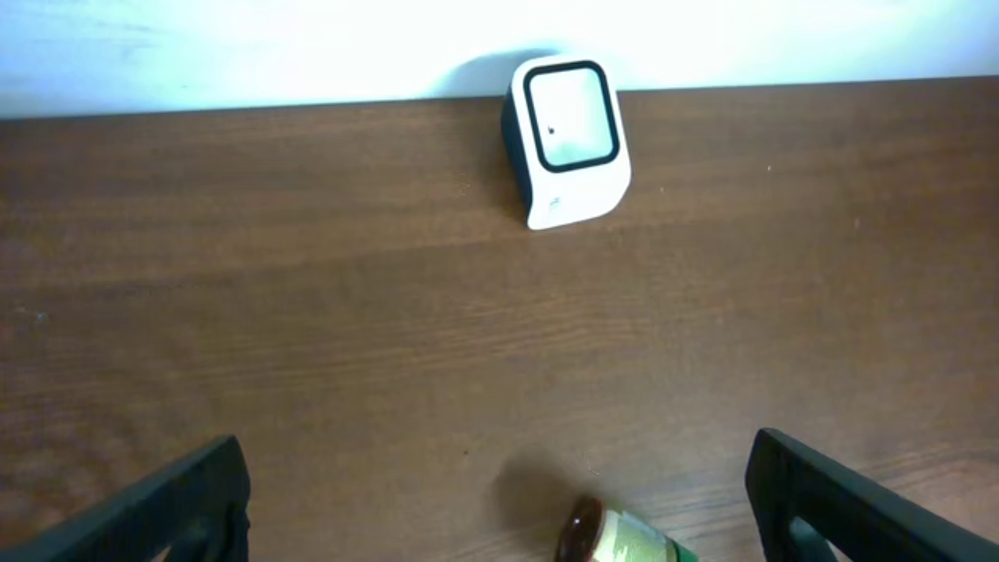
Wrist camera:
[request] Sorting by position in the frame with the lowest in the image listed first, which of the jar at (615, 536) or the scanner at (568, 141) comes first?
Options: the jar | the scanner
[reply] the jar
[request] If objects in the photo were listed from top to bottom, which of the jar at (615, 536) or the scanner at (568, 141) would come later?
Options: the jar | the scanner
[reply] the jar
